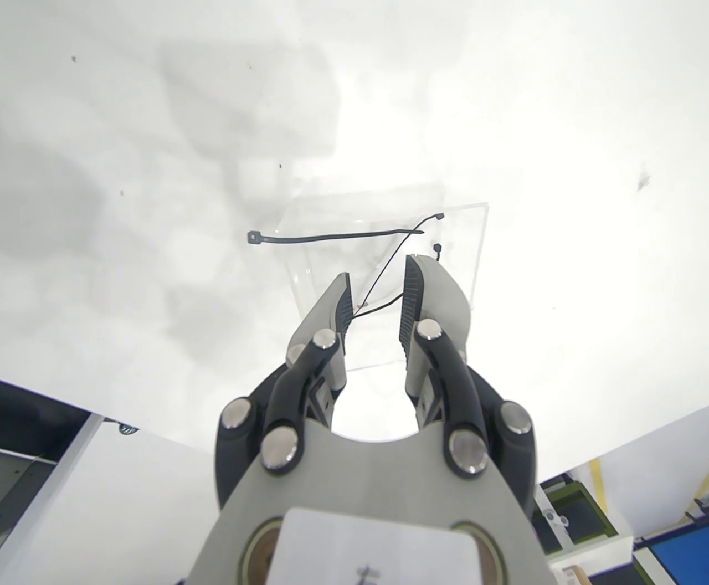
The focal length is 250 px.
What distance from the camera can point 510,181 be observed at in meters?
0.15

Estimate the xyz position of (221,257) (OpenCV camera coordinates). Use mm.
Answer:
(-90, -9, 143)

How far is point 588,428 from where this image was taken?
350 mm

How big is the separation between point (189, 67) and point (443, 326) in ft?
0.47

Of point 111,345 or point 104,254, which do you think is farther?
point 111,345

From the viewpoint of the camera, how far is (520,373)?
253 mm

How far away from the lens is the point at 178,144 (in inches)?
4.48

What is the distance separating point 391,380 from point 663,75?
267mm

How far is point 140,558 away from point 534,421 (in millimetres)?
2850

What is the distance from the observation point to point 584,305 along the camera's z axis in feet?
0.71

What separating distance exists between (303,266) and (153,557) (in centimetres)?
288.2

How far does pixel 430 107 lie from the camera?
123 mm

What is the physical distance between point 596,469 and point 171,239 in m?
3.69

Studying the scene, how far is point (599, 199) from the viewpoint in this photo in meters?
0.17

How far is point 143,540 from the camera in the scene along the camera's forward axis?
153.1cm

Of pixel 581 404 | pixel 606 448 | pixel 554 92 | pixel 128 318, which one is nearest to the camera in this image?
pixel 554 92

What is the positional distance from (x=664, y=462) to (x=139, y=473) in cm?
460.8

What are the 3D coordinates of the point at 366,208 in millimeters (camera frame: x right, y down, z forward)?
(-5, -38, 143)

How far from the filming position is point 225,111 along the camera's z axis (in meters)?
0.11

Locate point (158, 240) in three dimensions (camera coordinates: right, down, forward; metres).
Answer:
(-0.117, -0.018, 0.133)

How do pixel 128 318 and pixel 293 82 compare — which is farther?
pixel 128 318

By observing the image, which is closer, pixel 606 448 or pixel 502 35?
pixel 502 35

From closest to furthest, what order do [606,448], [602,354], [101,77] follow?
1. [101,77]
2. [602,354]
3. [606,448]
